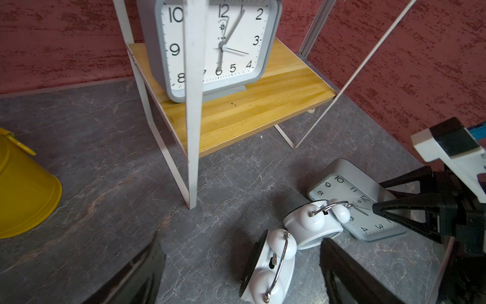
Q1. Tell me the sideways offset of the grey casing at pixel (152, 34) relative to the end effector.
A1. Left: 78mm.

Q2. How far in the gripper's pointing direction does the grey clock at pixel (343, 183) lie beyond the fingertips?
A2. 183mm.

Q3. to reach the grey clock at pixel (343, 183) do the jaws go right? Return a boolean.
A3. True

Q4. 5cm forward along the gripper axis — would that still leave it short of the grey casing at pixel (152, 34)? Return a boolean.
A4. True

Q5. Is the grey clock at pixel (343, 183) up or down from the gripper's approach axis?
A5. Down.

